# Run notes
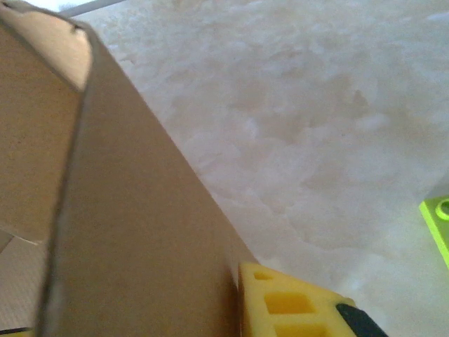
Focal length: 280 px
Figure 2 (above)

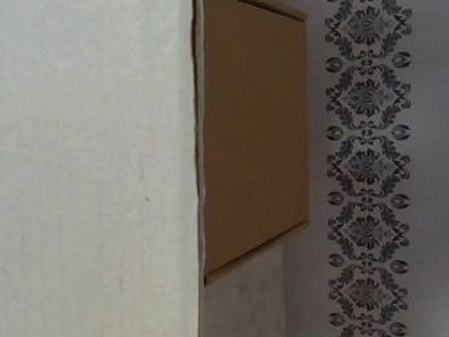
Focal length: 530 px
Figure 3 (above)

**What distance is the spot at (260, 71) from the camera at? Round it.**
Depth: 0.31 meters.

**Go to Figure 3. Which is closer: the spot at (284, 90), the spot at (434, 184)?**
The spot at (284, 90) is closer.

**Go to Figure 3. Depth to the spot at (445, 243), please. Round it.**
About 0.45 meters from the camera.

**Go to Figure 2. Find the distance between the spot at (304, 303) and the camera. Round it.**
The camera is 0.07 meters from the spot at (304, 303).

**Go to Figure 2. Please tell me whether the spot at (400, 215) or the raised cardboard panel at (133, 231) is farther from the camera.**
The spot at (400, 215), it's more distant.

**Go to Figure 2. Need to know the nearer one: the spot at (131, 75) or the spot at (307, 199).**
The spot at (307, 199) is closer.

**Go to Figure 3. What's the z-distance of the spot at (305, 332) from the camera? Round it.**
Depth: 0.52 meters.

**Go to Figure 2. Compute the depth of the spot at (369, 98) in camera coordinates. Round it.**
It's 0.18 meters away.

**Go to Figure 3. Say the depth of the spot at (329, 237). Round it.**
Somewhere near 0.50 meters.

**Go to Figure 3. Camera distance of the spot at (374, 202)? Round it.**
Close to 0.47 meters.

